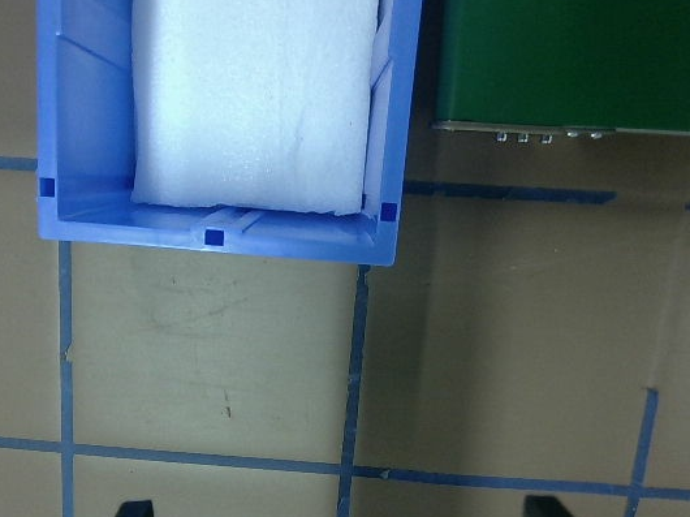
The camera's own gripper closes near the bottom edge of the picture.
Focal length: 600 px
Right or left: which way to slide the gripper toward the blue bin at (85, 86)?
Left!
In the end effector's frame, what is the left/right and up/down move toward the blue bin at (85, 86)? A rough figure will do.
It's 5 in left and 6 in up in the gripper's frame.
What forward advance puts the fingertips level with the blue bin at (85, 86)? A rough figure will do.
About 8 in along the axis.
